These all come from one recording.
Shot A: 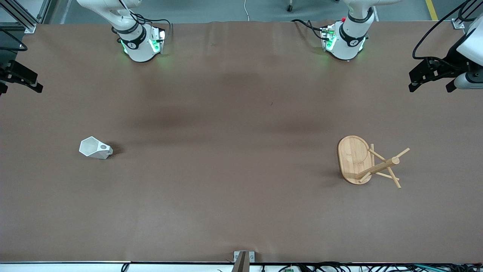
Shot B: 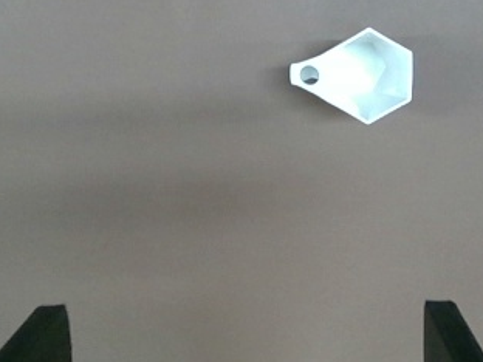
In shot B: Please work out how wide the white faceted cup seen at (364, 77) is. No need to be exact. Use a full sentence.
The real-world width of the white faceted cup seen at (364, 77) is close to 96 mm.
